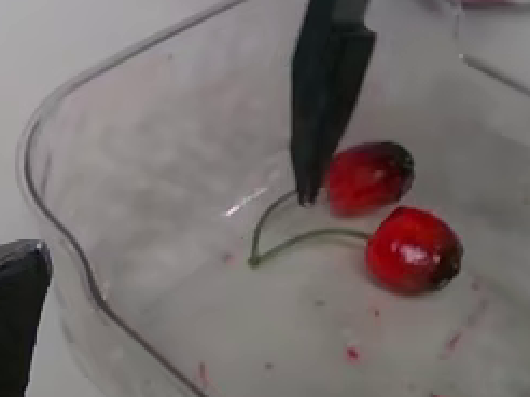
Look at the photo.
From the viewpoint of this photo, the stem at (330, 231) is 11.2 inches away.
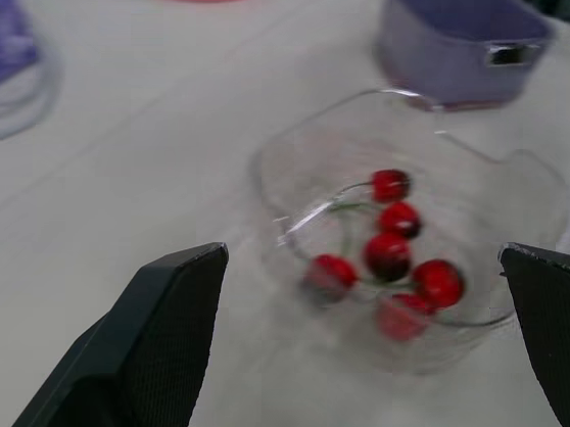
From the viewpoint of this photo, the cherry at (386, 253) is 10.1 inches away.
